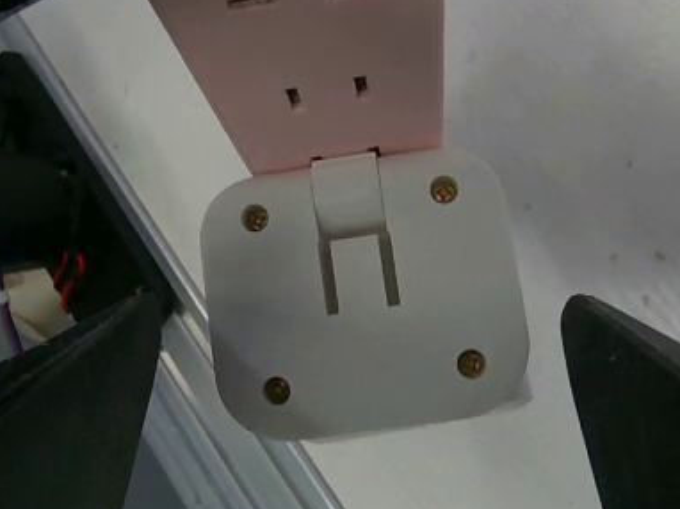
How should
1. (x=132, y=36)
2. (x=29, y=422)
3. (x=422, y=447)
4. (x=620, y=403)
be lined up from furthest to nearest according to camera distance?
(x=132, y=36)
(x=422, y=447)
(x=620, y=403)
(x=29, y=422)

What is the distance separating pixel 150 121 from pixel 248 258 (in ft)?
0.839

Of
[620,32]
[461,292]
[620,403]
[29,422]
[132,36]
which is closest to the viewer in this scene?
[29,422]

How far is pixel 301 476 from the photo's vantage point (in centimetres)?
34.1

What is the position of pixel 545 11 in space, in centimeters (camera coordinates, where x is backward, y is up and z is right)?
(-24.8, 8.8, 7.5)

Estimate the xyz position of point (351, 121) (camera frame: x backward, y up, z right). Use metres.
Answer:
(-0.131, 0.025, 0.002)

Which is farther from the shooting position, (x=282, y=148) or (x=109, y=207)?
(x=109, y=207)

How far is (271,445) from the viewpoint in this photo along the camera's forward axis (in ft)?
1.149

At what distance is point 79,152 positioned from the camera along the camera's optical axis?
0.399 metres

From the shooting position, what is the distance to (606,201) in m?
0.245

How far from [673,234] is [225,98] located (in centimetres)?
17.6

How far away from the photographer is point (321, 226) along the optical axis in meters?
0.142

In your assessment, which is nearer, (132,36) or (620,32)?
(620,32)

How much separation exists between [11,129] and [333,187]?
0.350 meters

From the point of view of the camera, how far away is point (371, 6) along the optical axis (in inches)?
3.98

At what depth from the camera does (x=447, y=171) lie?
0.461 feet

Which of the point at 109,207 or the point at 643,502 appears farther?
the point at 109,207

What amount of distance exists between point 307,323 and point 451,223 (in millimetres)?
35

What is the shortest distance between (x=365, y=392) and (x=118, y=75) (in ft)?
1.002

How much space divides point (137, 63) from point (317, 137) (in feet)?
0.892

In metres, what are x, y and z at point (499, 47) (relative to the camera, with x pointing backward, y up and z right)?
(-0.260, 0.078, 0.060)

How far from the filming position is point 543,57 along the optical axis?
0.250 metres

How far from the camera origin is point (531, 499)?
10.91 inches
